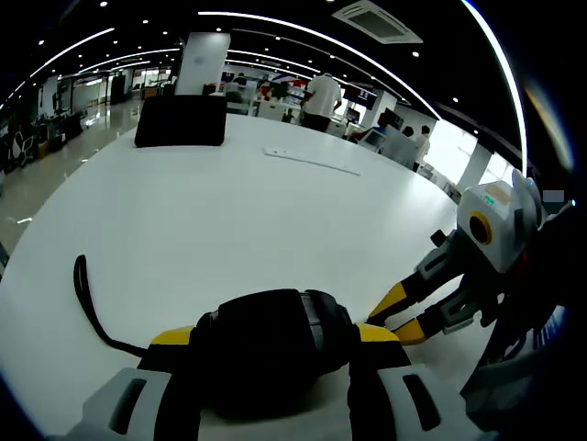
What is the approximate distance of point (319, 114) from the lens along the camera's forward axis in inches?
83.66

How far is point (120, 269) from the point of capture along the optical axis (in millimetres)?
139

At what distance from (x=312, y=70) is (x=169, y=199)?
259.60 inches

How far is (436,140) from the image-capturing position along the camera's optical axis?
4.008m

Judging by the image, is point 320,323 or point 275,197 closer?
point 320,323

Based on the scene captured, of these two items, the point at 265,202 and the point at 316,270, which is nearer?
the point at 316,270

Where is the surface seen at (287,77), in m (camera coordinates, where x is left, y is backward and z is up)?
(-0.104, -4.499, 4.667)

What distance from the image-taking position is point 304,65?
168.08 inches

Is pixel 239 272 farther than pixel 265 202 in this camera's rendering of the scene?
No

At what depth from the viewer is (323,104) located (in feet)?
6.718

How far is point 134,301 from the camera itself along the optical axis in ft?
0.409

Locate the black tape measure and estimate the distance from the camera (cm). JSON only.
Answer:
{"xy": [267, 353], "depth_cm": 6.6}

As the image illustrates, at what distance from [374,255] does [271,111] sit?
12.605 feet

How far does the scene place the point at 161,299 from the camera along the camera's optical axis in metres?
0.136

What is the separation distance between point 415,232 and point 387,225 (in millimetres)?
82

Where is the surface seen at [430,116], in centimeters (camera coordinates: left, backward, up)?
(-470.8, -407.2, 375.6)

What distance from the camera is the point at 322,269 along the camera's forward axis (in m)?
0.209

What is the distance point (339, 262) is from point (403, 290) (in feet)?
0.273
